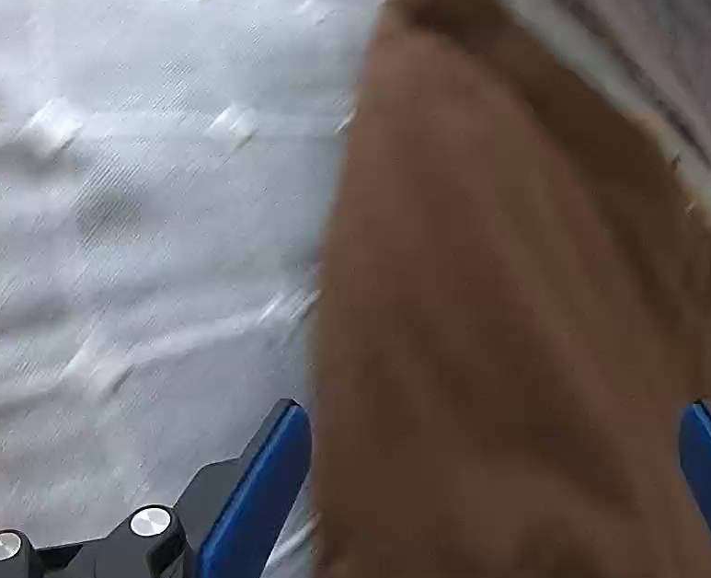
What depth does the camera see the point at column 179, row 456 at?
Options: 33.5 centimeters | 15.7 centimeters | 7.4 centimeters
15.7 centimeters

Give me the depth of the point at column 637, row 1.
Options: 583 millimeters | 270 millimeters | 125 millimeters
583 millimeters

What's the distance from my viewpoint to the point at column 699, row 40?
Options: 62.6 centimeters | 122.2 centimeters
62.6 centimeters

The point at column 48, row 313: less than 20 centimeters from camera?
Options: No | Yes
Yes

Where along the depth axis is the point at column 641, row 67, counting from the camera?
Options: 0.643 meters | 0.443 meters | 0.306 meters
0.643 meters

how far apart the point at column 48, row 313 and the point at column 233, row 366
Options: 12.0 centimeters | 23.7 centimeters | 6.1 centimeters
6.1 centimeters

